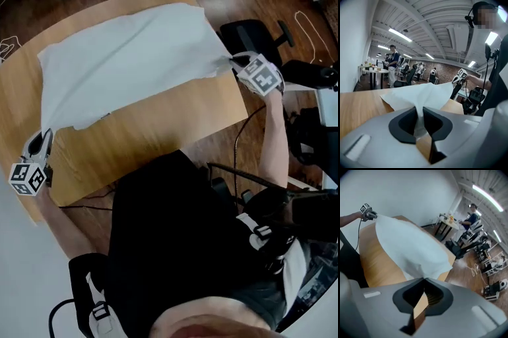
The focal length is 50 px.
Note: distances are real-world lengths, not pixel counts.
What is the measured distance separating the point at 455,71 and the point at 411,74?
4343mm

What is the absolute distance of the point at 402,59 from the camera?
1.741m

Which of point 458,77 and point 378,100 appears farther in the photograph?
point 458,77

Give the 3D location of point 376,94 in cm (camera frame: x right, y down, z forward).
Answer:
(-40.3, 9.7, 30.7)

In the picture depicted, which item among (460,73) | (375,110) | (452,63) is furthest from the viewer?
(452,63)

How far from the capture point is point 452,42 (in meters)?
1.663

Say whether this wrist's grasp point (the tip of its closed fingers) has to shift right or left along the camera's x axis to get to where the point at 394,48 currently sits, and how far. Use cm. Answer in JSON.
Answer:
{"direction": "left", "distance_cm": 104.2}

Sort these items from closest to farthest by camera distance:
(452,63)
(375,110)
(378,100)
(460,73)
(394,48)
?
(375,110), (378,100), (460,73), (394,48), (452,63)

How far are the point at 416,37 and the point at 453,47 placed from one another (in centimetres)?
214.9

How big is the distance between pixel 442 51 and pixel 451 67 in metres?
1.996

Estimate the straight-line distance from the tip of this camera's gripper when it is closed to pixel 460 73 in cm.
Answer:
60.3

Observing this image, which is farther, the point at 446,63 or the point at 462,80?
the point at 446,63

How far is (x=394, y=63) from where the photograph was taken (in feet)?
4.884

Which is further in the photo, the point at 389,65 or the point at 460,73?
the point at 389,65

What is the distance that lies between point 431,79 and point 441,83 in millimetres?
1295

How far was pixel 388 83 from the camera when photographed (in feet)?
6.796

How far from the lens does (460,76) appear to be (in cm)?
50.0

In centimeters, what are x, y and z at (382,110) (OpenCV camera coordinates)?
(-25.6, 16.6, 22.5)

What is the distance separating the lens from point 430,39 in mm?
2267

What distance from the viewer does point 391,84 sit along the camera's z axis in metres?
1.709

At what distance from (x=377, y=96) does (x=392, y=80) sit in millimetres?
1619

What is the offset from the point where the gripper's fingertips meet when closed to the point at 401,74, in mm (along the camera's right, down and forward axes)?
(-2217, -960, 4463)

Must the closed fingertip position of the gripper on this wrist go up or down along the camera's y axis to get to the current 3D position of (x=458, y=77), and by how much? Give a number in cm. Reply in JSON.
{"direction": "up", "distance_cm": 13.5}

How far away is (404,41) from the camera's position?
2.862 m

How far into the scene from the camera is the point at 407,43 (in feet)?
10.559

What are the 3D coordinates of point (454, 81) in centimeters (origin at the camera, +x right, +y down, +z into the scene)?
(38.0, -3.4, 57.3)

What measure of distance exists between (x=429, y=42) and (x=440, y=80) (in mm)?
3408
